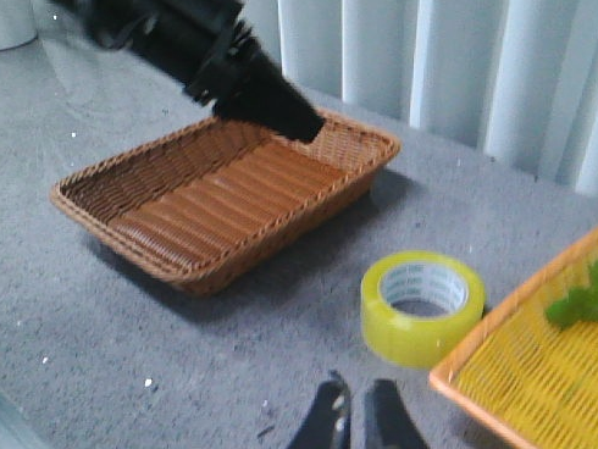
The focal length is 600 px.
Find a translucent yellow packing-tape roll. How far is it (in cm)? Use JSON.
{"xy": [405, 339], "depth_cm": 51.2}
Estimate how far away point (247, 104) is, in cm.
39.8
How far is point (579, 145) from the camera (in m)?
0.753
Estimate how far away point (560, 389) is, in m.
0.492
